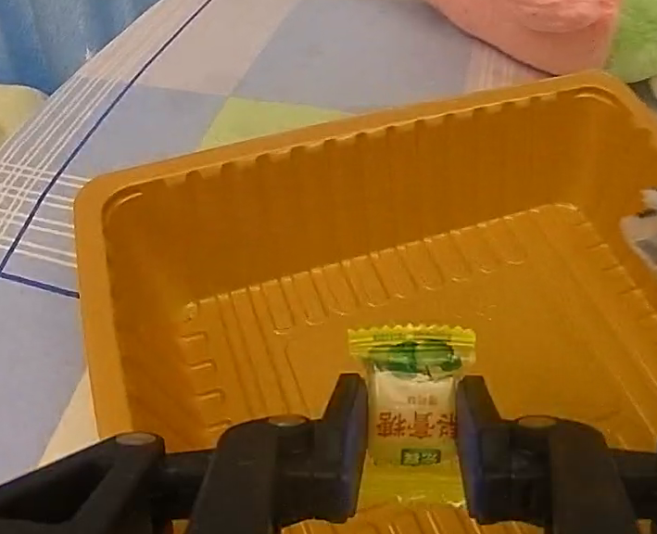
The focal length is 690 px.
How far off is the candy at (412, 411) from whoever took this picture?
Roughly 0.152 m

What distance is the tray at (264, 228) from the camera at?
Roughly 0.317 m

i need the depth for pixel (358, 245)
Roughly 0.338 m

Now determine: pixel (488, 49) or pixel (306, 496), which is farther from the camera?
Pixel (488, 49)

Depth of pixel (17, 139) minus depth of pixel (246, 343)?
Roughly 0.105 m

